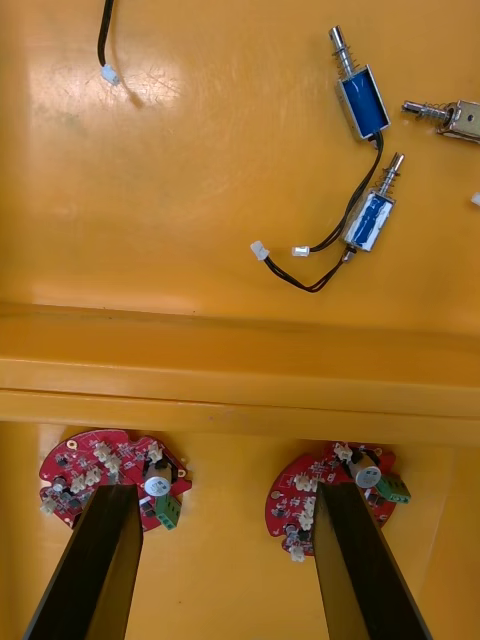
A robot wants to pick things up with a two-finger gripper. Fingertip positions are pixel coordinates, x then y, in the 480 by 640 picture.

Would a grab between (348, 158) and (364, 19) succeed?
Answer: Yes

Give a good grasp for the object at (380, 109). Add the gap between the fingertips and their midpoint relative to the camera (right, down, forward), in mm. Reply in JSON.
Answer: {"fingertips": [[320, 116], [390, 80]], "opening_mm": 38, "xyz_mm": [62, -106, 195]}

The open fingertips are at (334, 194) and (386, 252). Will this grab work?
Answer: Yes

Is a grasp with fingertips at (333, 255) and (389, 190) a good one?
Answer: No

